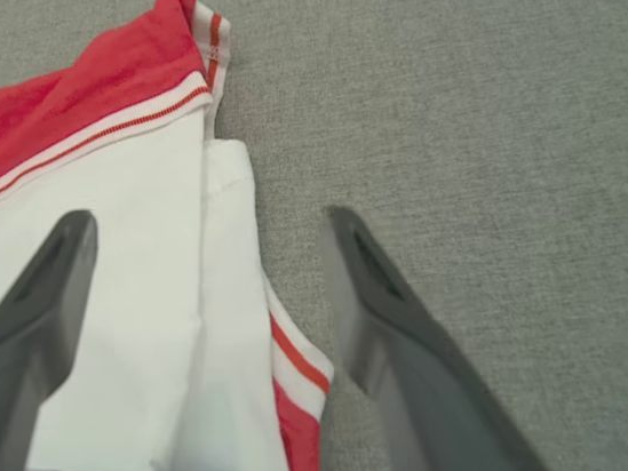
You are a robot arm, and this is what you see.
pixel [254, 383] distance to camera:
15.3 cm.
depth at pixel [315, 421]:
15.5 cm.
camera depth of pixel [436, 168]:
19.1 cm.
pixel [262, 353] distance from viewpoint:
15.8 cm.
